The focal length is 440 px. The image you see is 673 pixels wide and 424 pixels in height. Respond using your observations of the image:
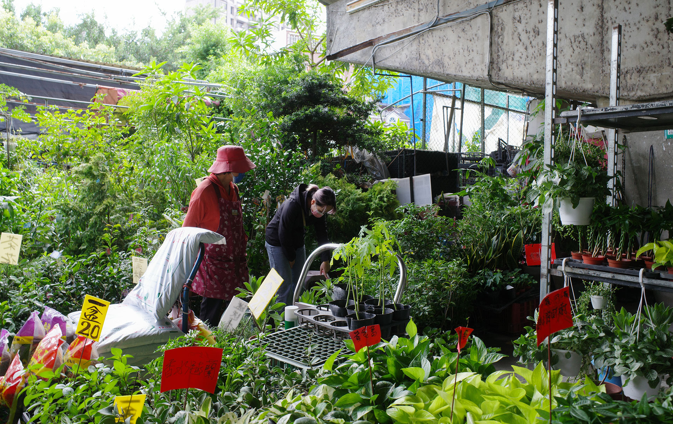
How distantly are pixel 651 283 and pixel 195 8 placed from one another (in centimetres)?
2645

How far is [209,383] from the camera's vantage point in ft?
4.18

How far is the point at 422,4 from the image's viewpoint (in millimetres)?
4348

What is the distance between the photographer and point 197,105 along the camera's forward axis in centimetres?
443

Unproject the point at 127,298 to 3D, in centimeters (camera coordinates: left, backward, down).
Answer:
(119, -253, 49)

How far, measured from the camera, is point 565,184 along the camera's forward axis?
2.28 meters

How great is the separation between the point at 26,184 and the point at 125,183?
4.76ft

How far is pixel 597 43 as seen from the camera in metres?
3.25

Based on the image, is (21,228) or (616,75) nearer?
(616,75)

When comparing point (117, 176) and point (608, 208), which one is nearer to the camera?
point (608, 208)

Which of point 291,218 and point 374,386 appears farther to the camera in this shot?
point 291,218

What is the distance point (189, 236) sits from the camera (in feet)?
7.52

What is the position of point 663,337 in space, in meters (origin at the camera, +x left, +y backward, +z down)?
(-1.32, -1.79, 0.51)

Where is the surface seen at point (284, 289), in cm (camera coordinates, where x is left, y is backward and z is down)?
(43, -366, 63)

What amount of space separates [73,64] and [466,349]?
11411 millimetres

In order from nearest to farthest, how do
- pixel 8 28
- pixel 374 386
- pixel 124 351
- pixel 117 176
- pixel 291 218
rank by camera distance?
pixel 374 386 < pixel 124 351 < pixel 291 218 < pixel 117 176 < pixel 8 28

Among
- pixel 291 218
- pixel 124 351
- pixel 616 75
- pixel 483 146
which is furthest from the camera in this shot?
pixel 483 146

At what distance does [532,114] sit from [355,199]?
6.70 feet

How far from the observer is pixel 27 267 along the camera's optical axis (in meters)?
3.06

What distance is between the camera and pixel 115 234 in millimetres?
3824

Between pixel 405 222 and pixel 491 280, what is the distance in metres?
0.86

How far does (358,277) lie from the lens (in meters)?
2.04

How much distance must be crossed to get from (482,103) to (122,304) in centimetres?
658
